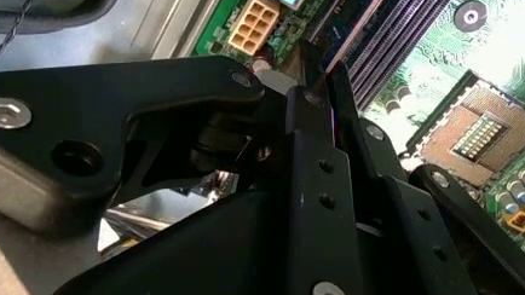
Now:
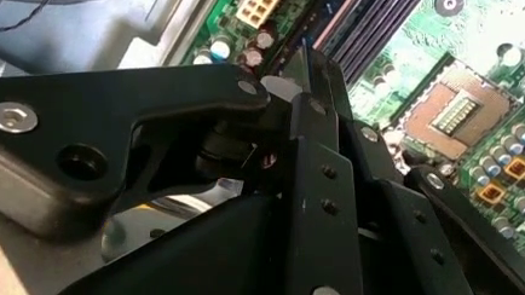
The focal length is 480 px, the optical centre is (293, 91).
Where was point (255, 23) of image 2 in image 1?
[250, 50]
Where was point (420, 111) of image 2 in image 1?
[439, 136]
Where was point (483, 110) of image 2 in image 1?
[510, 132]
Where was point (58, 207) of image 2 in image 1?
on the gripper
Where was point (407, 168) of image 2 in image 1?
hidden
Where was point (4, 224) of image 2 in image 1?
on the gripper
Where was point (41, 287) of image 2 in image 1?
on the gripper
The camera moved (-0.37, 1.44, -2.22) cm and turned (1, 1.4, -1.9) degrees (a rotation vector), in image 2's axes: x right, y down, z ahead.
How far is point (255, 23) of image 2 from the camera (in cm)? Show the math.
In image 1: (250, 50)
Lens distortion: small
With the camera's turn undone = (250, 50) rotated by (-1, -1.4, 1.9) degrees = (239, 57)
Disparity in y = 57 − 23 = 34 px
Pixels from centre = 57 − 91 = -34 px
Depth = (focal length × move down − pixels from centre × move ahead) ÷ disparity = (480 × 1.44 − (-34) × (-2.22)) ÷ 34 = (691.2 − 75.48) ÷ 34 = 615.72 ÷ 34 = 18.1 cm
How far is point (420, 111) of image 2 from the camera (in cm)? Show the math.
In image 1: (439, 136)
Lens distortion: small
With the camera's turn undone = (439, 136) rotated by (-1, -1.4, 1.9) degrees = (425, 149)
Disparity in y = 149 − 111 = 38 px
Pixels from centre = 149 − 91 = 58 px
Depth = (focal length × move down − pixels from centre × move ahead) ÷ disparity = (480 × 1.44 − 58 × (-2.22)) ÷ 38 = (691.2 − (-128.76)) ÷ 38 = 819.96 ÷ 38 = 21.6 cm
